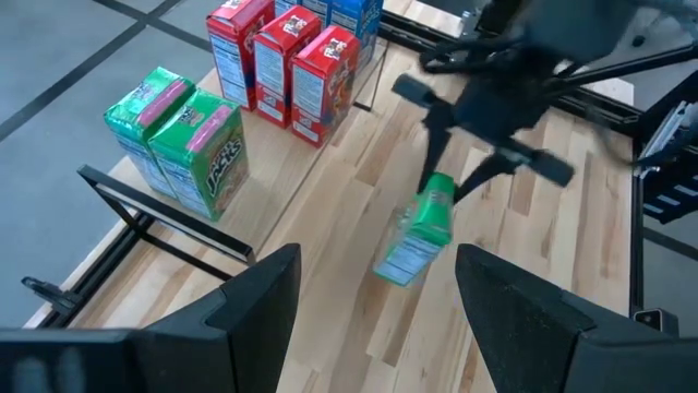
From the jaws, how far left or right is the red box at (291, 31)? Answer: Should be 73 millimeters to the left.
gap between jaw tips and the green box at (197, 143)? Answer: 235 millimeters from the fingertips.
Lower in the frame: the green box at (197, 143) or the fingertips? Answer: In the frame, the fingertips appear lower than the green box at (197, 143).
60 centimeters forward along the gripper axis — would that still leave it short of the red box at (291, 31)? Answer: no
